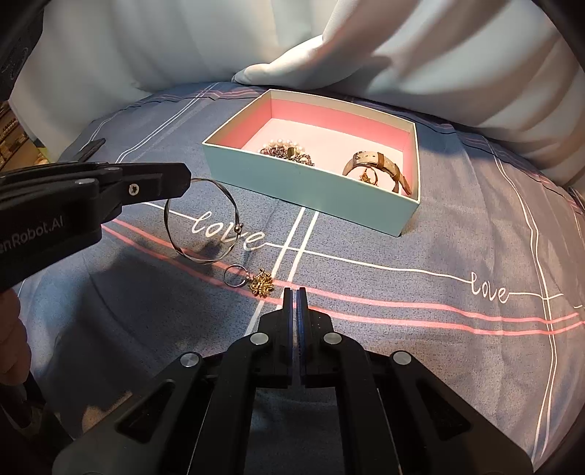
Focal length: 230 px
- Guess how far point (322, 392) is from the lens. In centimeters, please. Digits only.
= 11.4
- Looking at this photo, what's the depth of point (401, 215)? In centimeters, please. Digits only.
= 16.7
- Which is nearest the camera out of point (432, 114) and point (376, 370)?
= point (376, 370)
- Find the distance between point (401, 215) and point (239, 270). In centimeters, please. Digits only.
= 13.6
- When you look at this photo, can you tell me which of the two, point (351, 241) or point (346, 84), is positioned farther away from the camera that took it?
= point (346, 84)
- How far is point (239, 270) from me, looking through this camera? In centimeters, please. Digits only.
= 16.8
